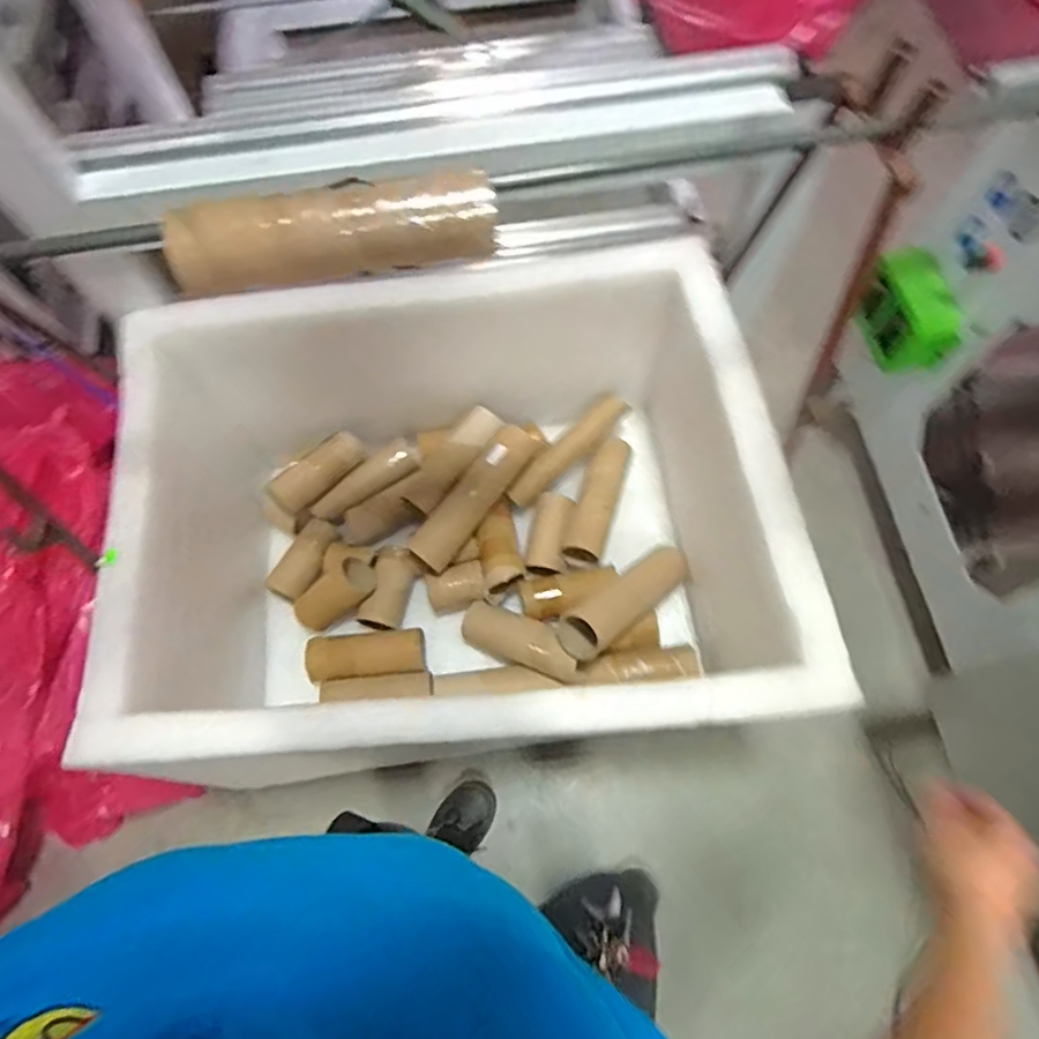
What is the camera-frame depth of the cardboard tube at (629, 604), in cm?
118.3
